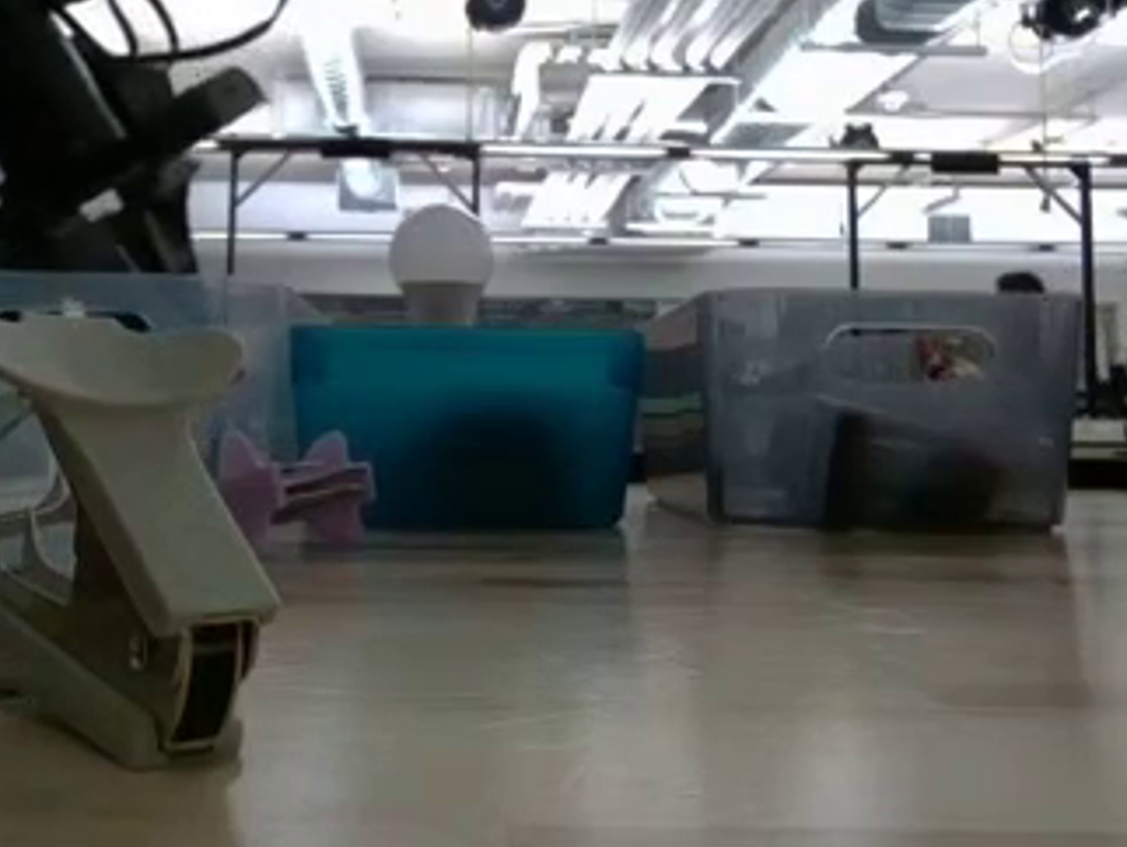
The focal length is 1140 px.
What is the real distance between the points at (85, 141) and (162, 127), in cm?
5.1
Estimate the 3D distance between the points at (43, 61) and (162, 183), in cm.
7.3
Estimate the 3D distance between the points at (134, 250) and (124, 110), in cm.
7.0
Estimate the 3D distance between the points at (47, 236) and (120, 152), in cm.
5.4
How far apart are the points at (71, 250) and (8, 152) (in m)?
0.053
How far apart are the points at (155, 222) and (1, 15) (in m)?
0.109
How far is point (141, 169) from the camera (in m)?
0.510
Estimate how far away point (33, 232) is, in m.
0.527
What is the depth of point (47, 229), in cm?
52.7
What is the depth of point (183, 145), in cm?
47.4
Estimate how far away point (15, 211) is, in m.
0.544
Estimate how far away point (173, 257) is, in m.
0.526
